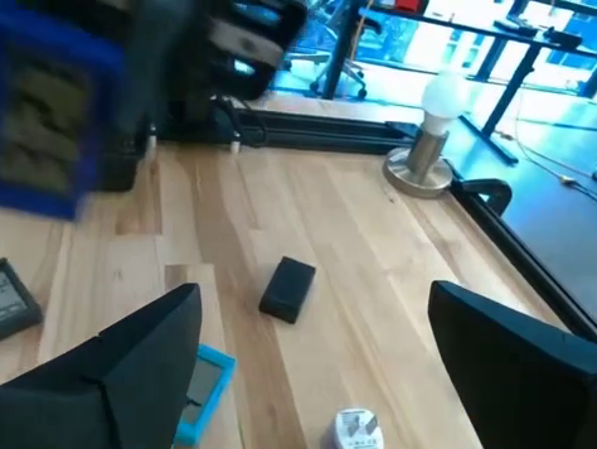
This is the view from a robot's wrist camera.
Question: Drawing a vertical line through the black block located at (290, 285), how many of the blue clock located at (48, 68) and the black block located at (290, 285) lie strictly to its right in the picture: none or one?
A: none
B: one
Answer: A

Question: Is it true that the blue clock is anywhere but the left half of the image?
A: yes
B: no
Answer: B

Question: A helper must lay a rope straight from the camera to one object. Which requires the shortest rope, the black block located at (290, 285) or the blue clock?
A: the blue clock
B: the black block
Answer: A

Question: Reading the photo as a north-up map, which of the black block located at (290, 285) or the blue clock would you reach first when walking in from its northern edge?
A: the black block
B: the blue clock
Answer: B

